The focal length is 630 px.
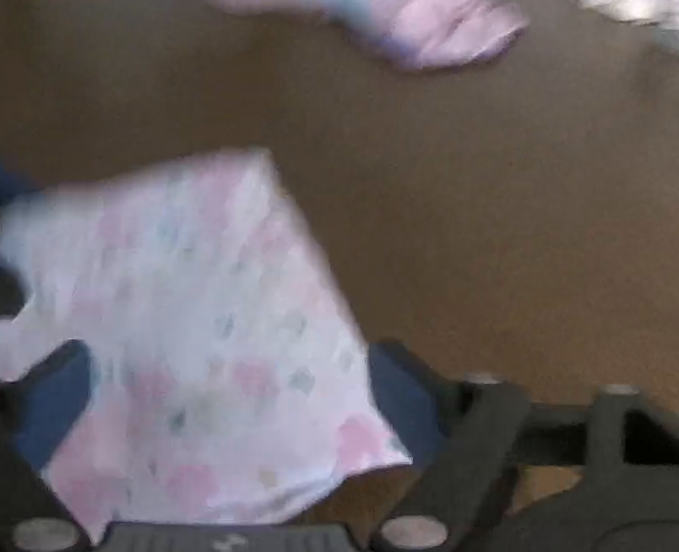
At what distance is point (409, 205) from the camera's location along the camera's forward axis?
13.27 inches

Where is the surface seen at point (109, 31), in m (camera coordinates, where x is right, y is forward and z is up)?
(-0.196, 0.491, 0.210)

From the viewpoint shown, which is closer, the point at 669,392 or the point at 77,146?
the point at 669,392

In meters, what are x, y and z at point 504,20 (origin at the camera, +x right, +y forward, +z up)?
(0.151, 0.509, 0.216)

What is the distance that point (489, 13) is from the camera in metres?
0.507

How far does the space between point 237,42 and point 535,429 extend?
0.461 meters

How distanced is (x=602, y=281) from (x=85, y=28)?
18.29 inches

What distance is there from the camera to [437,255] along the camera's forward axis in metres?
0.310

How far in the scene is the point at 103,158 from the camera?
0.349m

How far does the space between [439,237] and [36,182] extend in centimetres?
22.4

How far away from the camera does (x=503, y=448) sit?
0.262 ft

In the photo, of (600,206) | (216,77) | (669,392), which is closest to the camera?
(669,392)

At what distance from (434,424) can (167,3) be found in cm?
55.8

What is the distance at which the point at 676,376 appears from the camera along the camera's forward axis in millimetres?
260

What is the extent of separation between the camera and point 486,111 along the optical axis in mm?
424

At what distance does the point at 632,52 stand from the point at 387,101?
0.300 meters

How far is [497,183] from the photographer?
358 millimetres

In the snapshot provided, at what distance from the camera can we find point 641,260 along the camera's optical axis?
318mm

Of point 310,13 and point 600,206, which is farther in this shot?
point 310,13

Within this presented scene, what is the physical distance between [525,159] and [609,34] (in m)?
0.304

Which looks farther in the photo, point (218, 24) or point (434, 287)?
point (218, 24)

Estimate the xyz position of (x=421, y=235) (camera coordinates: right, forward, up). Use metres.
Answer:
(0.042, 0.320, 0.020)

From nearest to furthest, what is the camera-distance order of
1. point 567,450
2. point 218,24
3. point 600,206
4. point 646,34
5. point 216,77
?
1. point 567,450
2. point 600,206
3. point 216,77
4. point 218,24
5. point 646,34
